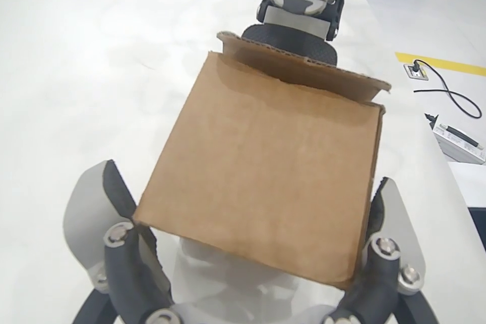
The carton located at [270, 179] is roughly 87 mm across.
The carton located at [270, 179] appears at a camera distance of 95 mm.
